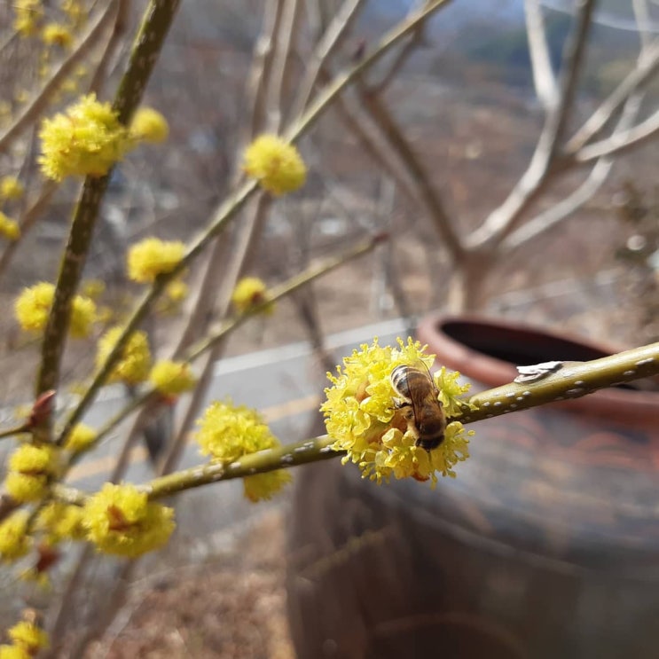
The camera's distance to the honey bee comes out to 11.9 centimeters.
Measured point to point, the surface at (x=422, y=388) and the honey bee near (x=419, y=404) are 0.2 centimeters apart.
Looking through the camera, the surface at (x=97, y=134) is about 15.8 centimeters away.
The surface at (x=395, y=411) is at a depth of 12.2 centimeters.
The distance from the camera to the surface at (x=348, y=443) is 12.2 centimeters.
